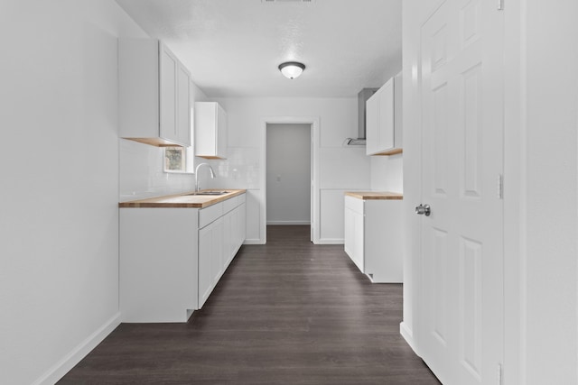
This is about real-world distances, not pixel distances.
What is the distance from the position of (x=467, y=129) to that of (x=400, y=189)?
2.56 meters

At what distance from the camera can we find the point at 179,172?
13.0ft

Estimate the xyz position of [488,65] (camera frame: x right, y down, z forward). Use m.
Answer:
(0.81, -0.52, 1.31)

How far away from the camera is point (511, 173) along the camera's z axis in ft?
3.88

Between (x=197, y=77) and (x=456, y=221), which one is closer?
(x=456, y=221)

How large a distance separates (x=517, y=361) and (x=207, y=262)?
2166 mm

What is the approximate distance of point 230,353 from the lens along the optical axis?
1.99 metres

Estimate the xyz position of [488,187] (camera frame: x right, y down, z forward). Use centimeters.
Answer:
(81, -2, 132)

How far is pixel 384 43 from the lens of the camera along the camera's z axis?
3.27m

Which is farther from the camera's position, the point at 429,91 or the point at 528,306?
the point at 429,91

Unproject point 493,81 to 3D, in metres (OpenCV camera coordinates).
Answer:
(0.81, -0.44, 1.28)

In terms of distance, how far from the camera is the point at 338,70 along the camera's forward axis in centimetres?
406

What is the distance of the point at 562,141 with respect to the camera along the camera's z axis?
3.20 ft

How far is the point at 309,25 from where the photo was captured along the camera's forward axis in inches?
113

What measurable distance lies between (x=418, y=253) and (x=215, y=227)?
1.82m

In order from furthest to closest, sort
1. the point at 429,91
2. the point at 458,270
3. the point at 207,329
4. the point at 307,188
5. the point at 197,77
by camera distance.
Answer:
the point at 307,188 → the point at 197,77 → the point at 207,329 → the point at 429,91 → the point at 458,270

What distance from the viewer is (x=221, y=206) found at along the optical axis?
332cm

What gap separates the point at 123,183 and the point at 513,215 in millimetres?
2545

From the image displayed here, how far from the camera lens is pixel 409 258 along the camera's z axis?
6.95 feet

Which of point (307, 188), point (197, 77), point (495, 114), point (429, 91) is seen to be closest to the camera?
point (495, 114)

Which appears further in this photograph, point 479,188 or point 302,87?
point 302,87

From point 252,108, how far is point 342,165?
70.1 inches

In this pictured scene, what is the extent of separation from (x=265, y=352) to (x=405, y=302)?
1.00 meters
